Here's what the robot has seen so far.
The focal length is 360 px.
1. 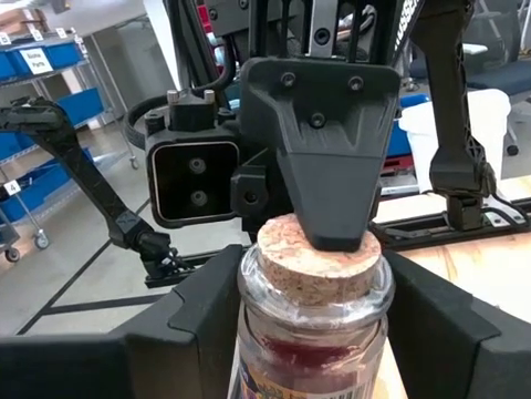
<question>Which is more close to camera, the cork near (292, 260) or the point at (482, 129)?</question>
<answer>the cork near (292, 260)</answer>
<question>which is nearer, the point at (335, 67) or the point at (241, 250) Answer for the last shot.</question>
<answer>the point at (241, 250)</answer>
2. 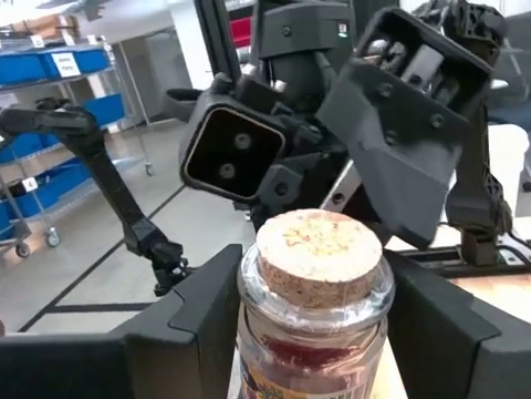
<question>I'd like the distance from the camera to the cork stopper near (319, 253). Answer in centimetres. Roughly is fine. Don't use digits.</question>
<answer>eight centimetres</answer>
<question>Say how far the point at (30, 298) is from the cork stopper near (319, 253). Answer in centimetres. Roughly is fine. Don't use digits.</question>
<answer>two hundred ninety-seven centimetres</answer>
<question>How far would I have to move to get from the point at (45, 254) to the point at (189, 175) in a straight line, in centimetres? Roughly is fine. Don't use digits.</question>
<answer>three hundred fifty-two centimetres</answer>
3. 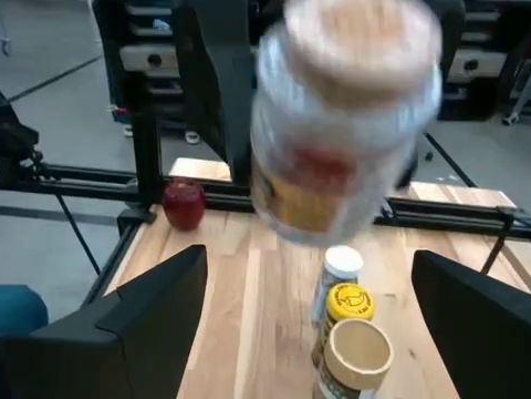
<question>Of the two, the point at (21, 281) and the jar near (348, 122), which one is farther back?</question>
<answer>the point at (21, 281)</answer>
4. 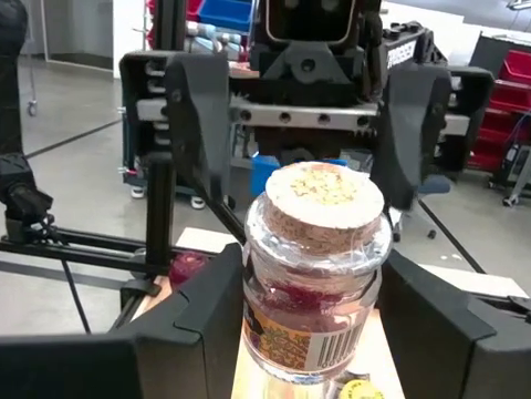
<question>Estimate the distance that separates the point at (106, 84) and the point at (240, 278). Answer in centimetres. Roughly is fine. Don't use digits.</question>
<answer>six hundred twenty-two centimetres</answer>
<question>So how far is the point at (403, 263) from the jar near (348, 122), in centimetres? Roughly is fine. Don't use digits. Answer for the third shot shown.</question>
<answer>fifty-seven centimetres</answer>
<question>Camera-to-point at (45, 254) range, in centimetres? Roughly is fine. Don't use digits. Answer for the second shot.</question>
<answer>three hundred fifteen centimetres</answer>
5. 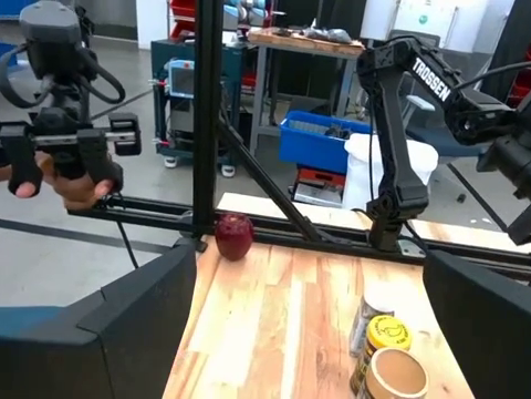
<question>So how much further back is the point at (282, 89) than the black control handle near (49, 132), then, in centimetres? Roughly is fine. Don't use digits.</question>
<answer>three hundred sixteen centimetres</answer>
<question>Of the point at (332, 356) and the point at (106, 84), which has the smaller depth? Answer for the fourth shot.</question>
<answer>the point at (332, 356)</answer>
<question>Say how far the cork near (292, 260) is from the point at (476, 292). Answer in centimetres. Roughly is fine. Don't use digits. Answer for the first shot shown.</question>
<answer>fifty-three centimetres</answer>
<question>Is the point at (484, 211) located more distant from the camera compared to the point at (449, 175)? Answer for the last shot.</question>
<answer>nope</answer>
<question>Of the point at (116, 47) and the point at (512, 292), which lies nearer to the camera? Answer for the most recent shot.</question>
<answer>the point at (512, 292)</answer>
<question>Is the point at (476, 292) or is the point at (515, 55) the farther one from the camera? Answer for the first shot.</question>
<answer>the point at (515, 55)</answer>
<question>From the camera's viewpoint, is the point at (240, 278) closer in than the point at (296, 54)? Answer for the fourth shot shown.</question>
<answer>yep</answer>
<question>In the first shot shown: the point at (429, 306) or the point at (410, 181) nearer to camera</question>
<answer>the point at (429, 306)</answer>
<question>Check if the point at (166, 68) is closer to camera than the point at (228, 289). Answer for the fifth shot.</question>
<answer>nope</answer>
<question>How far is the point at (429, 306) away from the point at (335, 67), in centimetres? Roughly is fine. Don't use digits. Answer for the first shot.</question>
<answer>nine centimetres</answer>
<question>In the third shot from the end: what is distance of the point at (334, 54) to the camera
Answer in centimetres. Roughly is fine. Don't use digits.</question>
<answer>six centimetres</answer>
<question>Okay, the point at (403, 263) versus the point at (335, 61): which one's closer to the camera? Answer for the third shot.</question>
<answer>the point at (335, 61)</answer>
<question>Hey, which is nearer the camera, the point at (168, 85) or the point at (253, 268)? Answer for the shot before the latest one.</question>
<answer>the point at (253, 268)</answer>
